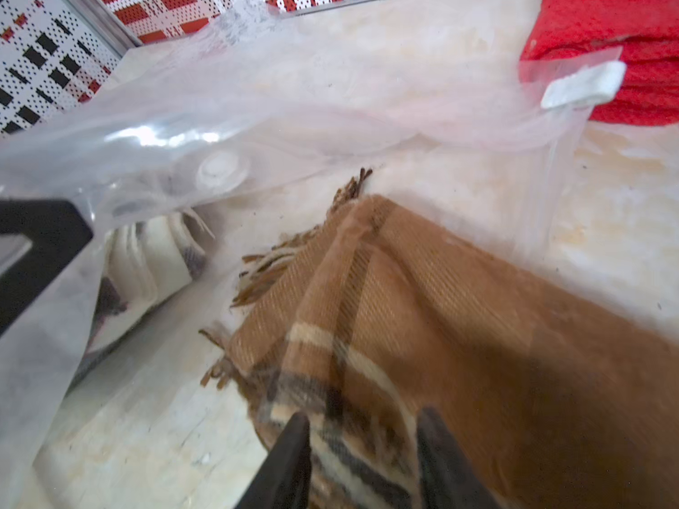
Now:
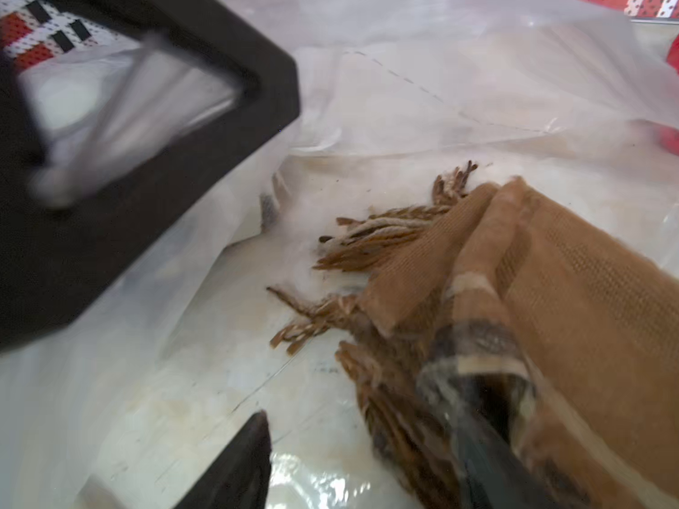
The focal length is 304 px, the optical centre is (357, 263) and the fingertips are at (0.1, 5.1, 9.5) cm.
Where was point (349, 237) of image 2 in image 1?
[257, 271]
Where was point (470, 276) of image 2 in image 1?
[301, 324]
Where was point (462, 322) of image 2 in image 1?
[286, 373]
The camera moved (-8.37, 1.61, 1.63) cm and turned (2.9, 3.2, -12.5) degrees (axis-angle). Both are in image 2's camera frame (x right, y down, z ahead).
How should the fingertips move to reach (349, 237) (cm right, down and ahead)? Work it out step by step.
Match in image 1: (257, 271)
Lens distortion: small
Corrected for the turn = (257, 271) rotated by (-2.9, -3.2, 12.5) degrees = (237, 262)
Disparity in x = 237 - 349 = -112 px
Pixels from centre = 237 - 357 = -120 px
Depth = (focal length * move right - pixels from centre * move ahead) / disparity = (304 * (-8.37) - (-120) * 1.63) / (-112) = (-2544.48 - (-195.6)) / (-112) = -2348.88 / (-112) = 21.0 cm
Right of the camera = (x - centre x) * depth / focal length = (349 - 357) * 21.0 / 304 = -0.6 cm
Down from the camera = (y - centre y) * depth / focal length = (237 - 263) * 21.0 / 304 = -1.8 cm
Offset = (right, down, depth) - fingertips = (-0.6, -1.8, 21.0) - (0.1, 5.1, 9.5) = (-0.7, -6.9, 11.5) cm
If I closed now, would that point be between the fingertips? no
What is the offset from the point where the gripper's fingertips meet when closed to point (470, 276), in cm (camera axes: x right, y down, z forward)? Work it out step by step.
Match in image 1: (301, 324)
Lens distortion: small
Corrected for the turn = (301, 324) rotated by (-2.9, -3.2, 12.5) degrees = (269, 325)
Disparity in x = 269 - 470 = -201 px
Pixels from centre = 269 - 357 = -88 px
Depth = (focal length * move right - pixels from centre * move ahead) / disparity = (304 * (-8.37) - (-88) * 1.63) / (-201) = (-2544.48 - (-143.44)) / (-201) = -2401.04 / (-201) = 11.9 cm
Right of the camera = (x - centre x) * depth / focal length = (470 - 357) * 11.9 / 304 = 4.4 cm
Down from the camera = (y - centre y) * depth / focal length = (276 - 263) * 11.9 / 304 = 0.5 cm
Offset = (right, down, depth) - fingertips = (4.4, 0.5, 11.9) - (0.1, 5.1, 9.5) = (4.3, -4.6, 2.4) cm
If I closed now, would that point be between the fingertips? no
